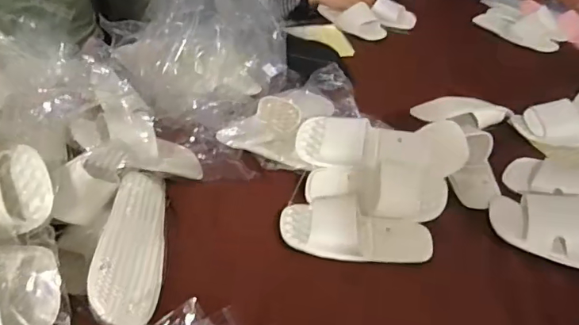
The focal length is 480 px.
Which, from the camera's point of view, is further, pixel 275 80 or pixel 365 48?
pixel 365 48

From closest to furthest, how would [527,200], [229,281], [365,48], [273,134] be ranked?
[229,281] → [527,200] → [273,134] → [365,48]

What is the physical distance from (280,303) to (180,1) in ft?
1.97

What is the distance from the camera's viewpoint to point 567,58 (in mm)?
1248

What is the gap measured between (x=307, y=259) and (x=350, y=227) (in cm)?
8.6

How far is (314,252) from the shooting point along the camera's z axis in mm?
731

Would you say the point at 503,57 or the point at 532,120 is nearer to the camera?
the point at 532,120

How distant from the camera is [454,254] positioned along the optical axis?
0.75m

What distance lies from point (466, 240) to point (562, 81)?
0.62 metres

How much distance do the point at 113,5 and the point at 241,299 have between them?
75.40 inches

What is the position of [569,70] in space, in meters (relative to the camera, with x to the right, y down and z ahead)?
(0.688, -0.228, 1.208)

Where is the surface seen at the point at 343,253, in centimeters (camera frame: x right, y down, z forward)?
(8.2, 13.7, 73.0)

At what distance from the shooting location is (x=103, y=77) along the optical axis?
2.640ft

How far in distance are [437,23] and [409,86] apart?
0.32 meters

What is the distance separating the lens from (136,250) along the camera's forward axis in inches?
26.25

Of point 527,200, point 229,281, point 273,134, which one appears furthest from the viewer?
point 273,134

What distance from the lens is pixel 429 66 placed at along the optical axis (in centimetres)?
123.8

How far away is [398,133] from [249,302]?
0.40 m

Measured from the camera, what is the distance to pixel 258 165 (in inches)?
33.89

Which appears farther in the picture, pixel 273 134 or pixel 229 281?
pixel 273 134

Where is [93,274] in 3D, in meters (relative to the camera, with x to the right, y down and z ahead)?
(-0.250, 0.143, 0.609)

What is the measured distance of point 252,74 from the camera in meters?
1.01

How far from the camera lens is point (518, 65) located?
122.8 centimetres
